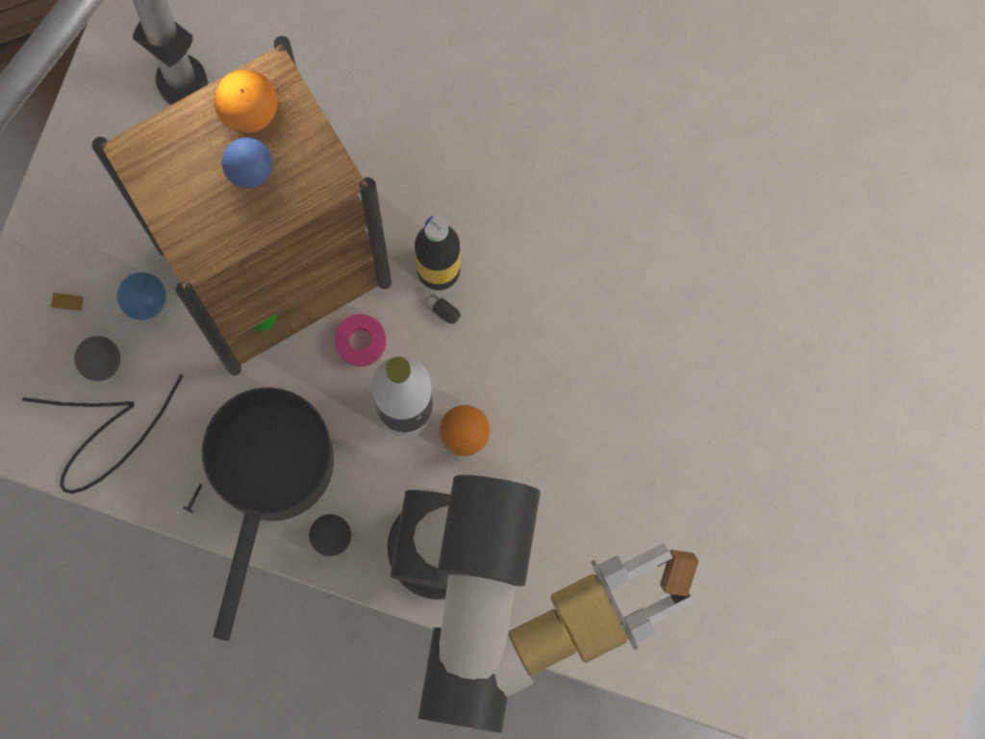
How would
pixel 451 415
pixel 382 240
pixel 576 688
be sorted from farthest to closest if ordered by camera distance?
pixel 576 688, pixel 451 415, pixel 382 240

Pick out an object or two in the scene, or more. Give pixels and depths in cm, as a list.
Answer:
- pot (264, 471): 260.8 cm

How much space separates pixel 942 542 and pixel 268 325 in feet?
3.150

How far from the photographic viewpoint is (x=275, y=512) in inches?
98.70

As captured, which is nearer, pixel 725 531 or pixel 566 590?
pixel 566 590

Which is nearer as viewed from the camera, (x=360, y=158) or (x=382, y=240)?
(x=382, y=240)

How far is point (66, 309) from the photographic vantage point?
2649mm

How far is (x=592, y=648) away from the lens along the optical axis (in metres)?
2.354

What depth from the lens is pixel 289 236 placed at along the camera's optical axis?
2.339m

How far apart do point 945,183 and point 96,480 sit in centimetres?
124.7

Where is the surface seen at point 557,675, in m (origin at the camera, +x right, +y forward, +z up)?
(0.118, 3.497, -0.558)

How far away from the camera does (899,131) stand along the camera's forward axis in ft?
8.907

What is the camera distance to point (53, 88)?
3.690 meters

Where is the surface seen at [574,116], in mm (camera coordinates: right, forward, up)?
(116, 2712, 356)

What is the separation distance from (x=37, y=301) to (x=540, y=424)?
2.344ft

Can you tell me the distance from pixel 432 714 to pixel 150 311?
0.692m

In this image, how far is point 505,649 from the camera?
2323 mm

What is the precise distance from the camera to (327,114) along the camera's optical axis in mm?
2707
